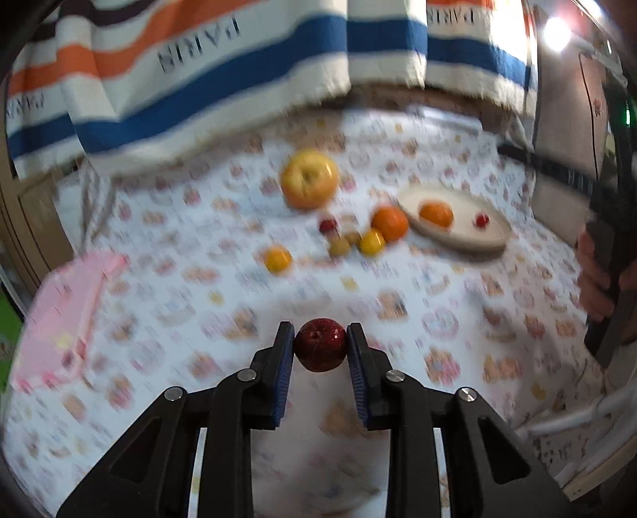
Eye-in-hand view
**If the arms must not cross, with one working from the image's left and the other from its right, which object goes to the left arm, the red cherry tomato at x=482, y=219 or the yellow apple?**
the yellow apple

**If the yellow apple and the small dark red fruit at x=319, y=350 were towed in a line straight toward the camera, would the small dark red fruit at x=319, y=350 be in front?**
yes

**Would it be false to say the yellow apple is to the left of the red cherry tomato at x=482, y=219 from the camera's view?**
no

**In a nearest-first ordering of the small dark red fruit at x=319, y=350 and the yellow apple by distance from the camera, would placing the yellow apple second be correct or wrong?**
correct

